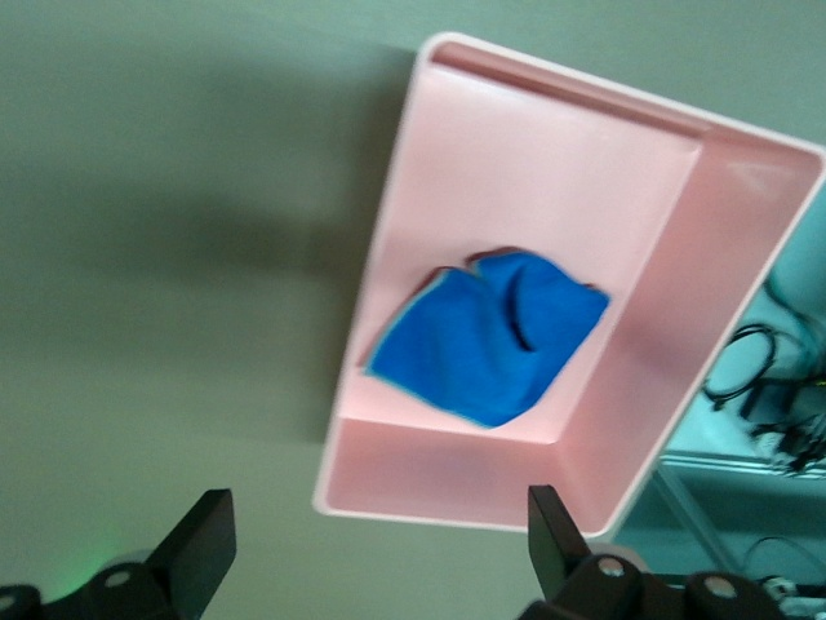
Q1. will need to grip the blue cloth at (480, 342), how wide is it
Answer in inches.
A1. 5.0 in.

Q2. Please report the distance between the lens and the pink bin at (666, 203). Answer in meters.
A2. 0.386 m.

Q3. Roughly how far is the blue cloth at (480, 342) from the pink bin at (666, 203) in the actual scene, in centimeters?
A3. 18.1 cm.

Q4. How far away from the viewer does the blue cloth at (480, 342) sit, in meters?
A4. 0.388 m.

